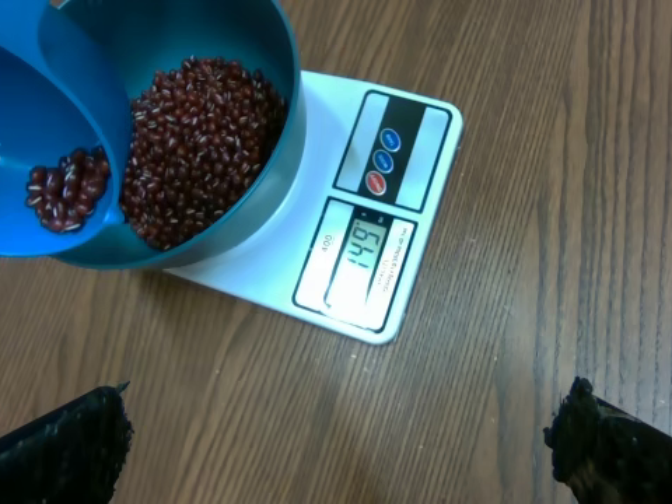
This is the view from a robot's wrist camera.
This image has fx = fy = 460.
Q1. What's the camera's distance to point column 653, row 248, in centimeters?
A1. 24.3

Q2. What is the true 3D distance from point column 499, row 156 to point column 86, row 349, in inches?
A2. 11.9

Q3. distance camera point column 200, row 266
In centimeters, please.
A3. 28.6

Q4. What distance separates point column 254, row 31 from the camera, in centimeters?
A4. 25.4

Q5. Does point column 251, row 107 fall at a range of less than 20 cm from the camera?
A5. Nope

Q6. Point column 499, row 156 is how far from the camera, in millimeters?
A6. 276

